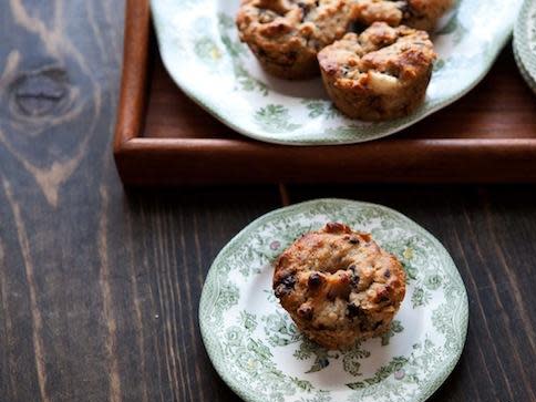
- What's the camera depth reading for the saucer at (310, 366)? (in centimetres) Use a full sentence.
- In this image, the depth of the saucer at (310, 366) is roughly 79.8cm.
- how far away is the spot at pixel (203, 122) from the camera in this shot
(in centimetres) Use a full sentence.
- The depth of the spot at pixel (203, 122) is 89.4cm.
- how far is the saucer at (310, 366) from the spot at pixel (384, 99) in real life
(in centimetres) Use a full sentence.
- The distance separating the spot at pixel (384, 99) and the saucer at (310, 366) is roughly 17.3cm.
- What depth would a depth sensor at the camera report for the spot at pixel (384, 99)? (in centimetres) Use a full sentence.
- Looking through the camera, the spot at pixel (384, 99) is about 85.4cm away.
